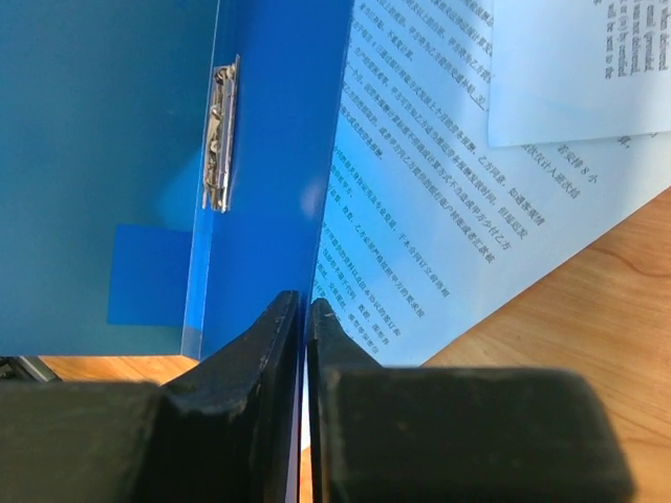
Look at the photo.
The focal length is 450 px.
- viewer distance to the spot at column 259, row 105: 259 mm
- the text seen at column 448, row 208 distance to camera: 219 mm
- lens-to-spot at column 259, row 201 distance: 255 mm
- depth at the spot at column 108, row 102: 291 mm
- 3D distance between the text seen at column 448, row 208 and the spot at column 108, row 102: 230 mm
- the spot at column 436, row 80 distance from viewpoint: 223 mm
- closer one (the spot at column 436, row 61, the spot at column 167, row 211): the spot at column 436, row 61
